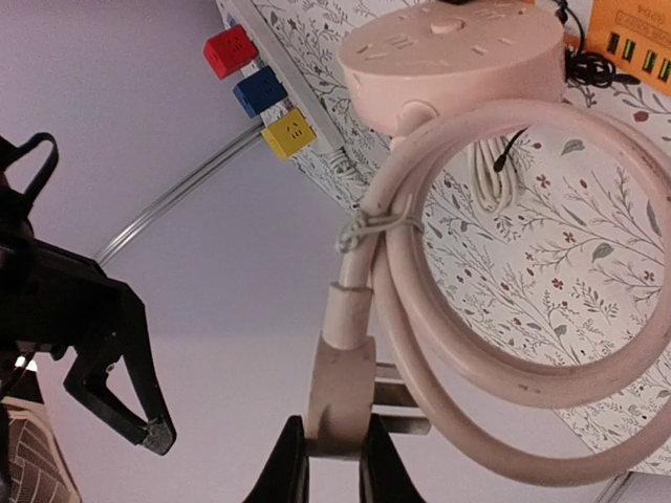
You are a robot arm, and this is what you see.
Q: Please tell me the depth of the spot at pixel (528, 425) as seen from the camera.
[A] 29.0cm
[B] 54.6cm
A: [B] 54.6cm
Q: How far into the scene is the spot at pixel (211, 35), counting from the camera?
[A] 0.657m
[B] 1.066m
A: [A] 0.657m
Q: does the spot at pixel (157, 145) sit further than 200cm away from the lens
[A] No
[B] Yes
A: [A] No
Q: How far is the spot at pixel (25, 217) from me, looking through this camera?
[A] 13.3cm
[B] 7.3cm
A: [A] 13.3cm
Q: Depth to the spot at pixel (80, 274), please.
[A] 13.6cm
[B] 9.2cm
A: [A] 13.6cm
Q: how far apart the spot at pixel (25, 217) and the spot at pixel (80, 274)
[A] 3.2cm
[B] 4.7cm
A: [B] 4.7cm
